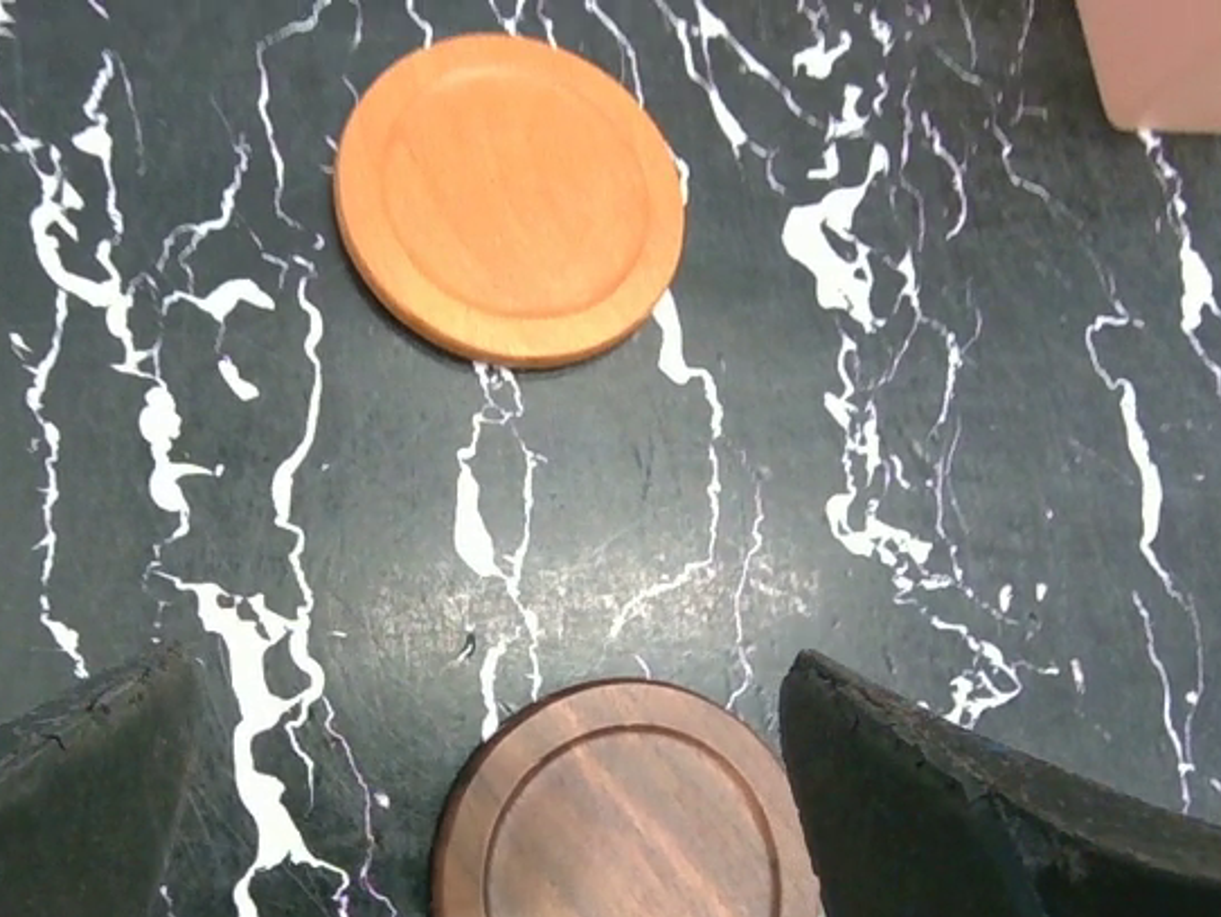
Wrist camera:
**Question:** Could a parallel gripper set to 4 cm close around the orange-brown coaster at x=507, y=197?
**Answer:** nope

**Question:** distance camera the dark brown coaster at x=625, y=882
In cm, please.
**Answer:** around 21.5 cm

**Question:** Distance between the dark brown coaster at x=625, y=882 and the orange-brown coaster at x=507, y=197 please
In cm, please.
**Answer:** around 16.6 cm

